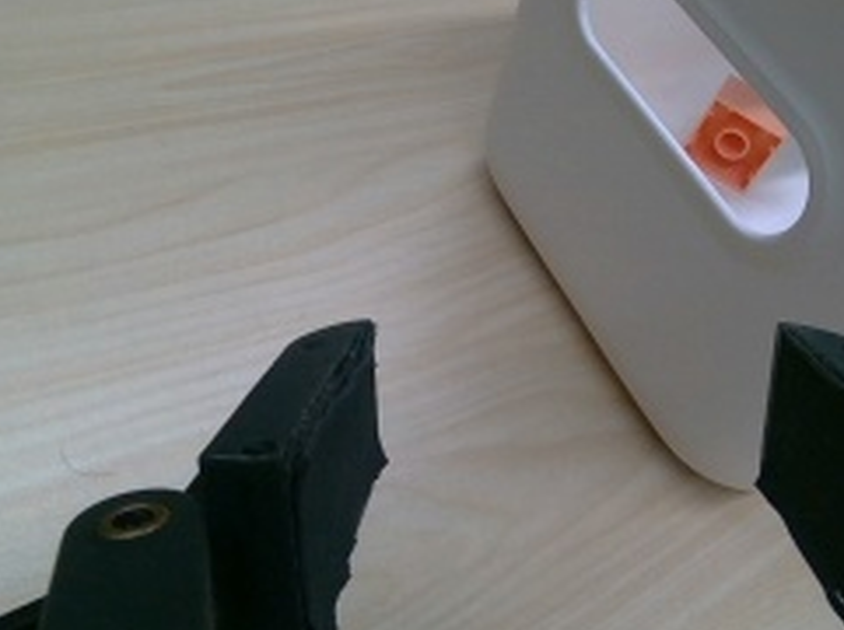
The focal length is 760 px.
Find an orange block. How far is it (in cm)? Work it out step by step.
Position in the image: (740, 134)
Opposite edges: (708, 115), (766, 160)
Size in the image = sqrt((766 - 708)^2 + (160 - 115)^2) = 73 px
Real size: about 3.0 cm
Distance = focal length * real size / size in the image = 760 * 3.0 / 73 = 31.2 cm
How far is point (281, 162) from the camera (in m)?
0.260
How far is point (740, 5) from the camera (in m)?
0.152
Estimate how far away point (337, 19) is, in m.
0.309
